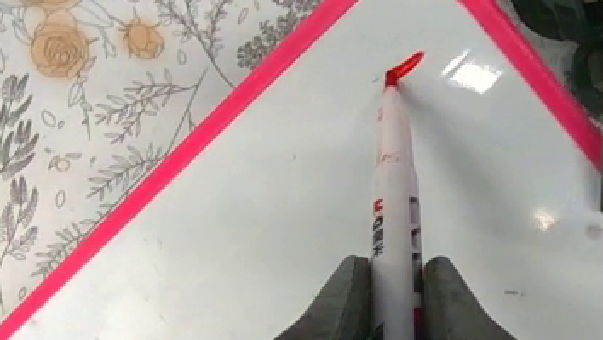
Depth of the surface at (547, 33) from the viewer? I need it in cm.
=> 37.2 cm.
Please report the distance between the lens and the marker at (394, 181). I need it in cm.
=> 14.4 cm.
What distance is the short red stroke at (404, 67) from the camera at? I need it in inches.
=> 6.9 in.
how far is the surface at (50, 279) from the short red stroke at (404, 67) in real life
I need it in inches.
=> 5.8 in.
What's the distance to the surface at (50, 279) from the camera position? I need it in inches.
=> 10.1 in.
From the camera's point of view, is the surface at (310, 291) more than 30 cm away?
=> No.
